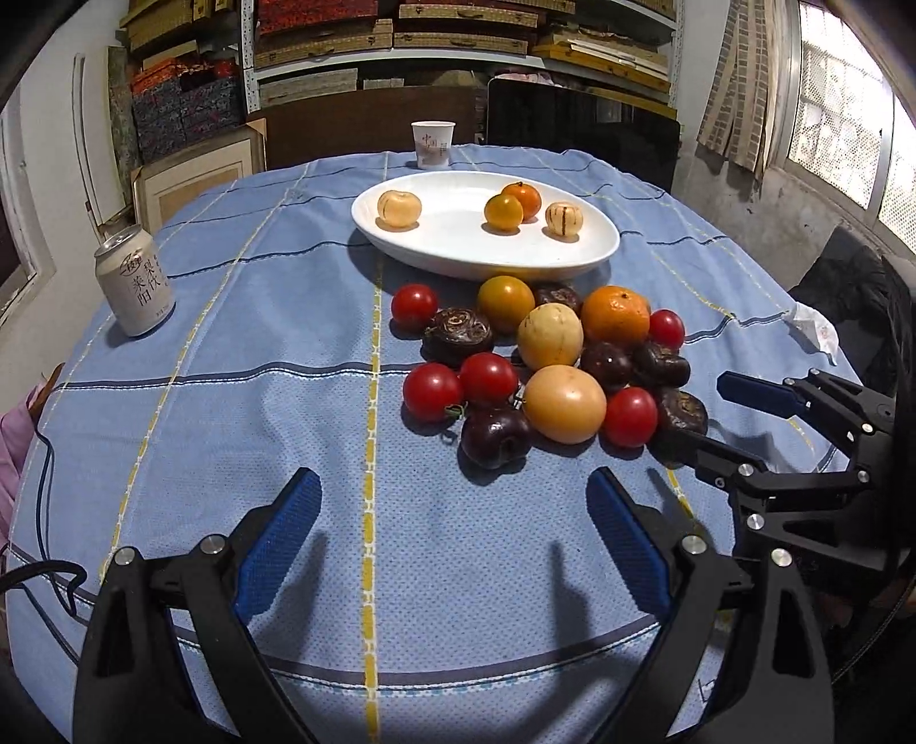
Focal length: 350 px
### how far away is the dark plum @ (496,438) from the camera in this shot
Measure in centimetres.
The dark plum @ (496,438) sits about 15.1 centimetres away.

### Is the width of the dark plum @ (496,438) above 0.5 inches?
Yes.

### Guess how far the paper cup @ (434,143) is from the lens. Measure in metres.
It's roughly 0.484 metres from the lens.

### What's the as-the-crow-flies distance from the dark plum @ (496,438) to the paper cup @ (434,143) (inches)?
Around 20.8 inches, point to point.

